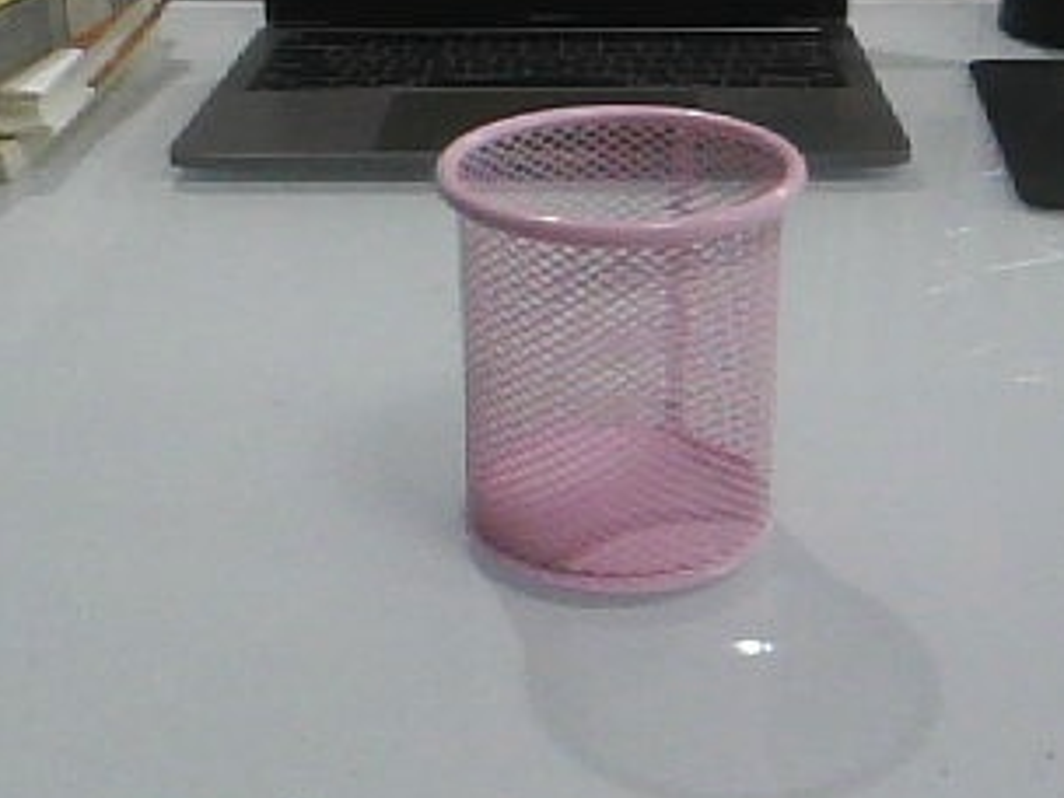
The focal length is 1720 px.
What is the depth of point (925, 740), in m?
0.377
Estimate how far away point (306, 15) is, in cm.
88.3
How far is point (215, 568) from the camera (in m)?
0.439
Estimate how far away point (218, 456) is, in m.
0.494
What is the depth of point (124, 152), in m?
0.752
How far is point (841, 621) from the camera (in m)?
0.417
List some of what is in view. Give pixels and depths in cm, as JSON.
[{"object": "pink mesh pen holder", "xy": [624, 267], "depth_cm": 38.5}]
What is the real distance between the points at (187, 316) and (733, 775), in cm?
29.5
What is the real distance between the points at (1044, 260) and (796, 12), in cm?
29.5
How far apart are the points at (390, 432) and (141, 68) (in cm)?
40.5
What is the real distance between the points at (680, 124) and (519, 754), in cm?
17.2
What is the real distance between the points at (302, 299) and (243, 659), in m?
0.216
